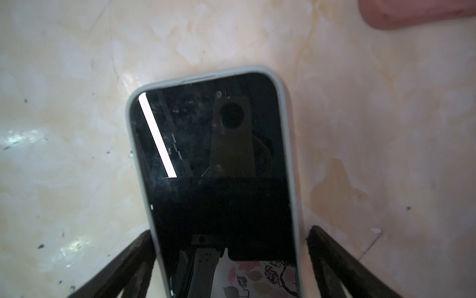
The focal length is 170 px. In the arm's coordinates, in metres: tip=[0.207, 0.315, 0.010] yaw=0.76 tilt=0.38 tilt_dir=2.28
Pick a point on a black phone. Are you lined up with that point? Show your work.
Black phone: pixel (214, 159)
Where the gripper would land: (229, 236)
Gap right in the image ≈ -0.007 m
Gap up in the image ≈ 0.044 m
Image right, in the arm's axes = (cos(yaw), sin(yaw)) = (cos(0.76), sin(0.76)) = (0.725, 0.689)
Image up, in the arm's axes = (-sin(yaw), cos(yaw)) = (-0.689, 0.725)
Move = gap right × image right + gap up × image up = -0.007 × (0.725, 0.689) + 0.044 × (-0.689, 0.725) = (-0.035, 0.027) m
New position = tip + move = (0.207, 0.315) + (-0.035, 0.027) = (0.172, 0.342) m
Length of the move = √((-0.035)² + 0.027²) = 0.044 m
Lined up (within 0.02 m)? 0.044 ≥ 0.02, so no
